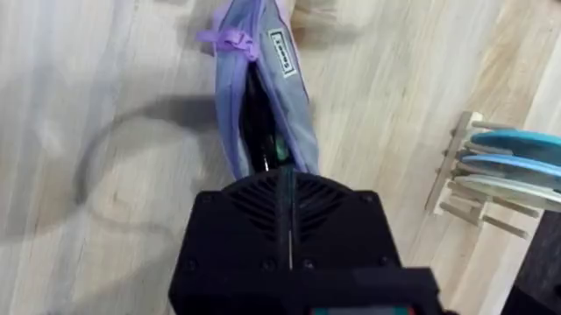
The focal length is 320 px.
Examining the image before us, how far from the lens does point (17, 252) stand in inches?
12.25

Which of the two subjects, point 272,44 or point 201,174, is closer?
point 272,44

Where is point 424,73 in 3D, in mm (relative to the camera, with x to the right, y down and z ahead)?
(158, -90, 362)

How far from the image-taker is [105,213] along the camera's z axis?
0.321 metres

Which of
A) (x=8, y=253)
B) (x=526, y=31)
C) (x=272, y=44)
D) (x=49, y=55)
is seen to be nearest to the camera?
(x=272, y=44)

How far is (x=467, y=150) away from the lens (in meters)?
0.369

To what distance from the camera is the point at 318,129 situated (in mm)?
349

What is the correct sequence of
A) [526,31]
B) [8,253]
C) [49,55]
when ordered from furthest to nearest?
[526,31] → [8,253] → [49,55]

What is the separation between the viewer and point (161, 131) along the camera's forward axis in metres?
0.317

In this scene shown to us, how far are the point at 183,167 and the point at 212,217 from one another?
0.203 metres

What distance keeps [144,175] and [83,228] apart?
80mm

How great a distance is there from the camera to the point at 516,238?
1.432ft

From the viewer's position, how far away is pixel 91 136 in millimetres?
305

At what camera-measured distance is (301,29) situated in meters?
0.325

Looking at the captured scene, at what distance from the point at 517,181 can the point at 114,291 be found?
16.43 inches

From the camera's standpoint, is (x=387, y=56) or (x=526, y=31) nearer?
(x=387, y=56)

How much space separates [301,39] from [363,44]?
0.224ft

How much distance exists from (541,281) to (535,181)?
1.962 metres

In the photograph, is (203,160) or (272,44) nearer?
(272,44)

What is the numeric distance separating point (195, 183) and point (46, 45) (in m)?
0.181

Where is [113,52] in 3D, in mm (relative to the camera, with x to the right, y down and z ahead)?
(-157, -92, 295)

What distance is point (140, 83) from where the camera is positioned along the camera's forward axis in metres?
0.305

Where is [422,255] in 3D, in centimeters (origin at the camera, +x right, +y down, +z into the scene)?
(17.6, 13.1, 40.9)
